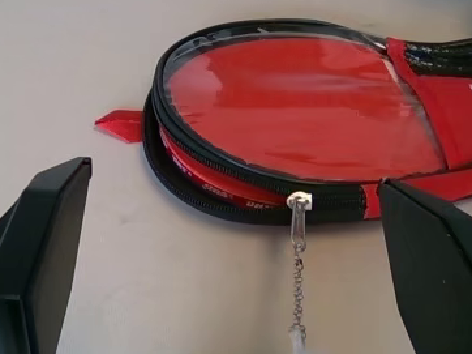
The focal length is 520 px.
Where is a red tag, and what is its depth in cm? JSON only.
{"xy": [121, 124], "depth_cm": 28.7}
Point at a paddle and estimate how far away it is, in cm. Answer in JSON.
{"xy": [297, 99], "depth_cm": 29.5}
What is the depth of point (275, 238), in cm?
24.1
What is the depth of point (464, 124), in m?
0.271
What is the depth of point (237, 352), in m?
0.205
